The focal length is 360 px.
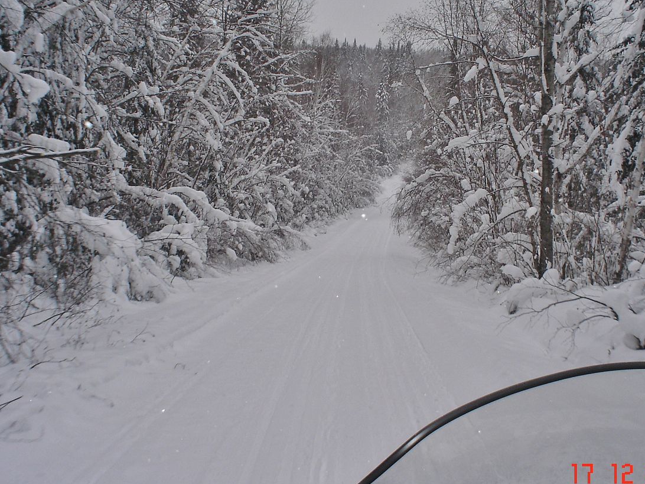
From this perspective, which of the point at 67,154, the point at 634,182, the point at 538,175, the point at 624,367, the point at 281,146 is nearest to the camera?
the point at 624,367

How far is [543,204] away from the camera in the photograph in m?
5.27

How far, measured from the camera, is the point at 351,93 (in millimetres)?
37633

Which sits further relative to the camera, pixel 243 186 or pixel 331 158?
pixel 331 158

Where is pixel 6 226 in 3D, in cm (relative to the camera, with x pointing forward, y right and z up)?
(449, -356, 21)

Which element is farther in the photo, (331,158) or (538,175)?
(331,158)

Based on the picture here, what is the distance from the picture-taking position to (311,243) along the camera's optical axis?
16710mm

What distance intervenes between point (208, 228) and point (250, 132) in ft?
15.3

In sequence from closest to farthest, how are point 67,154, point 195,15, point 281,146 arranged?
point 67,154 < point 195,15 < point 281,146

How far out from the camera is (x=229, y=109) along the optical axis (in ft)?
35.4

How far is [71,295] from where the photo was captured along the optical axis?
5180mm

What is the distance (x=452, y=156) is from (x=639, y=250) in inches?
210

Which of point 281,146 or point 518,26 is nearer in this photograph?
point 518,26

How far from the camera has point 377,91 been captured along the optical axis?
54461 millimetres

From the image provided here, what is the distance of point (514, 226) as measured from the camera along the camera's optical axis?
23.1 ft

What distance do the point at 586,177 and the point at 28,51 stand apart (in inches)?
351

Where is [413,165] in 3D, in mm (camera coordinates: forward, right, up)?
(19086, 5032, 4259)

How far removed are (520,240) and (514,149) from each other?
1681 mm

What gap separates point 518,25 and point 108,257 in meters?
8.48

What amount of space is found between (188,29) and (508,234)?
344 inches

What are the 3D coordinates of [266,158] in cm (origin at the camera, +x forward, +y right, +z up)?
(1295, -194, 305)

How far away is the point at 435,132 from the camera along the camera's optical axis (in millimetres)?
10339

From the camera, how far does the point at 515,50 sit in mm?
7533
